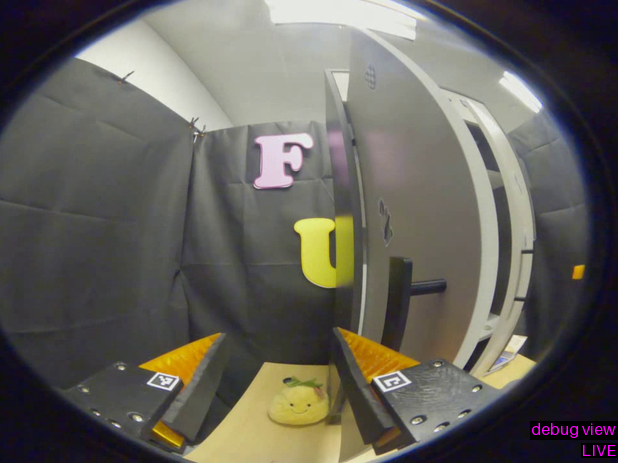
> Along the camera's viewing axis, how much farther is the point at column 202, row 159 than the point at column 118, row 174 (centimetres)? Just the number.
46.4
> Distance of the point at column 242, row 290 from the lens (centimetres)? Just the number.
89.4
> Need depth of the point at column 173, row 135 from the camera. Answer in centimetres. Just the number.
74.1
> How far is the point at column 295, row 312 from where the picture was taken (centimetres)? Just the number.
87.8
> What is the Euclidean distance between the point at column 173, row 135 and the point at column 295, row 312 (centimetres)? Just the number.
114.5
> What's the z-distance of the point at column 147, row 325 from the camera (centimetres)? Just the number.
50.4
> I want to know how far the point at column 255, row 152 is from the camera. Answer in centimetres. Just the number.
96.9
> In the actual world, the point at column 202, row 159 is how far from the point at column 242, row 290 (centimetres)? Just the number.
79.7
